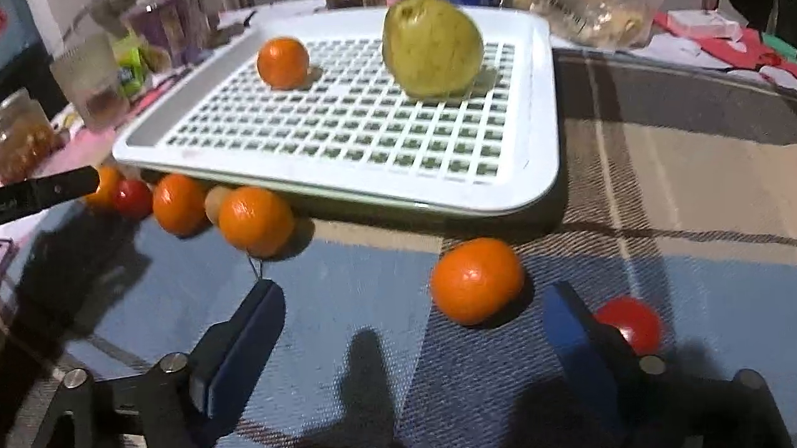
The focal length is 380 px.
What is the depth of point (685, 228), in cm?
16.8
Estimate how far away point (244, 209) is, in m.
0.173
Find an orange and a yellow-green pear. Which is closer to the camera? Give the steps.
Orange: at (477, 279), depth: about 13.5 cm
Yellow-green pear: at (432, 53), depth: about 22.7 cm
Compare the depths: 13.5 < 22.7
Closer: orange
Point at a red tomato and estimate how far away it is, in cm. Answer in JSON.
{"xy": [632, 322], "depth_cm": 11.6}
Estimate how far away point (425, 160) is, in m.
0.217
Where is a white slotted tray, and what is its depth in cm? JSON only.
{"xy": [532, 165], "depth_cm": 17.0}
